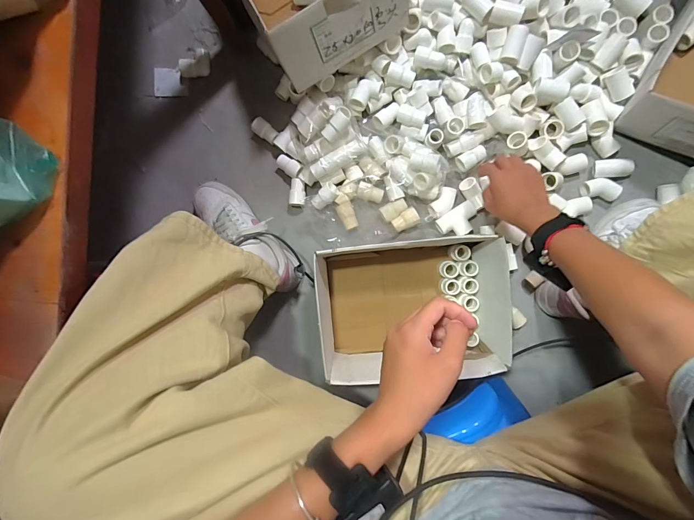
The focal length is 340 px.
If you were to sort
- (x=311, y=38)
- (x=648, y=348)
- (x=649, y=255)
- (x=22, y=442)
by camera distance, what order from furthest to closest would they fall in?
(x=311, y=38)
(x=649, y=255)
(x=648, y=348)
(x=22, y=442)

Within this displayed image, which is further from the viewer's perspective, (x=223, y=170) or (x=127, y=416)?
(x=223, y=170)

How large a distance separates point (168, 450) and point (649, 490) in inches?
16.33

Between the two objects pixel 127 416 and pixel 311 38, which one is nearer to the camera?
pixel 127 416

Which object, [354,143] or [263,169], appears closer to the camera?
[354,143]

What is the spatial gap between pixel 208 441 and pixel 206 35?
737 millimetres

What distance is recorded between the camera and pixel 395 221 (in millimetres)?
640

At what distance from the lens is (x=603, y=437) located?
1.103ft

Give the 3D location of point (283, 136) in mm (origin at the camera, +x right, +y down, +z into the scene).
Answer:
(-121, -233, 644)

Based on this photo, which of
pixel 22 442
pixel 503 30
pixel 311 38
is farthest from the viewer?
pixel 503 30

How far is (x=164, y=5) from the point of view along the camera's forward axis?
67.7cm

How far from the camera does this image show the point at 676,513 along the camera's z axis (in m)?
0.285

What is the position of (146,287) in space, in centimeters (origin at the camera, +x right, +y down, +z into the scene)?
(-22.7, 3.1, 38.5)

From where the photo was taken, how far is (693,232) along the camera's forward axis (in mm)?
406

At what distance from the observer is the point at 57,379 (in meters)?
0.283

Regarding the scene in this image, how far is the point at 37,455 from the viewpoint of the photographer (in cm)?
23.6

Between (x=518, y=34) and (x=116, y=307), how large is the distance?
704 millimetres

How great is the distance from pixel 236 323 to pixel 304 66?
41.4 centimetres

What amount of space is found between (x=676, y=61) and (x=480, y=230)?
449 millimetres

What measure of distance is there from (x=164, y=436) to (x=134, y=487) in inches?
1.44

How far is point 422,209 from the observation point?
64.3 cm

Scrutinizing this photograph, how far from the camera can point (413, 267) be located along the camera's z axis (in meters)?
0.649

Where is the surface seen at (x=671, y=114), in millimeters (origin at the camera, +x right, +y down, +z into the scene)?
(494, -222, 517)
